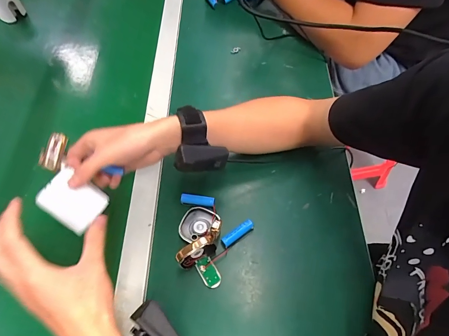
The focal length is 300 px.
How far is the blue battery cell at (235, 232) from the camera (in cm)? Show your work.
Opposite edges: (222, 244), (252, 222)
Real span ≈ 5.3 cm
Apparent span = √((252 − 222)² + (244 − 222)²) = 37 px
Distance = focal length × real span ÷ apparent span = 300 × 5.3 ÷ 37 = 43.0 cm
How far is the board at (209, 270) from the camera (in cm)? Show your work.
Opposite edges: (200, 257), (216, 287)
Real span ≈ 4.5 cm
Apparent span = √((216 − 200)² + (287 − 257)²) = 34 px
Distance = focal length × real span ÷ apparent span = 300 × 4.5 ÷ 34 = 39.7 cm
